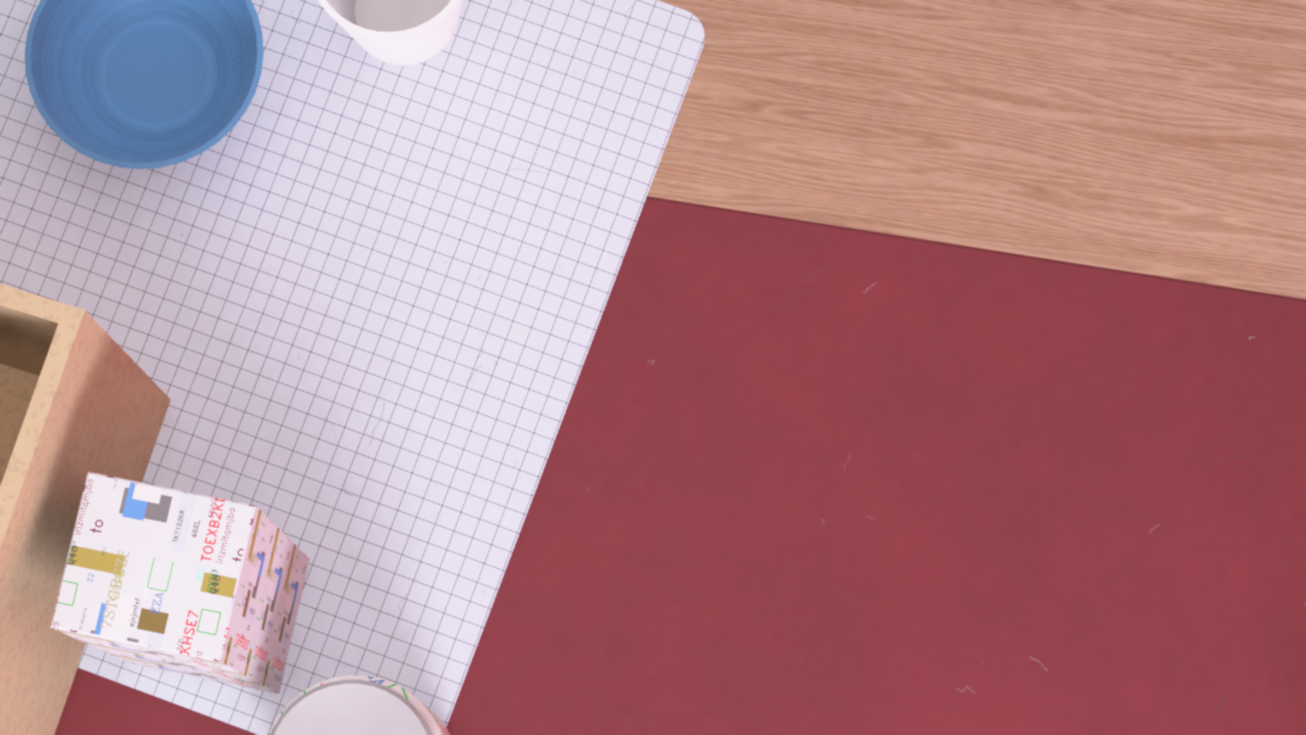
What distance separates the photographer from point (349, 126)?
4.712 ft

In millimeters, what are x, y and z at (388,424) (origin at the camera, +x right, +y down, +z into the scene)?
(-130, 28, 1409)

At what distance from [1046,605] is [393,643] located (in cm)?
31.9

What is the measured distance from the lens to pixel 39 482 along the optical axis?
120.7cm

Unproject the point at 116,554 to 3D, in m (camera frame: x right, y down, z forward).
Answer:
(-0.225, 0.078, 1.199)

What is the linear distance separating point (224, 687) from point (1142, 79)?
1.271 metres

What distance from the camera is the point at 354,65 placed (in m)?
1.442

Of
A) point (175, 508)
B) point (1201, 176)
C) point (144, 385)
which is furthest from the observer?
point (1201, 176)

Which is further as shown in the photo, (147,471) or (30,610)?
(147,471)

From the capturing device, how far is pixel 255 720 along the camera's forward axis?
138.2 centimetres

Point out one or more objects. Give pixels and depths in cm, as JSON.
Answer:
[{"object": "bowl", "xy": [143, 75], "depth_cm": 143.6}]

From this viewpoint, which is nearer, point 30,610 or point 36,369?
point 30,610

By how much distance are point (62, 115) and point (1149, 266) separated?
47.57 inches

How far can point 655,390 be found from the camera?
1414 millimetres

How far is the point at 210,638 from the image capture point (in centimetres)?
119.3

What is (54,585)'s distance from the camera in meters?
1.289

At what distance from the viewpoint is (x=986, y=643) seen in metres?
1.392

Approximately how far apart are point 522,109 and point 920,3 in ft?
3.449
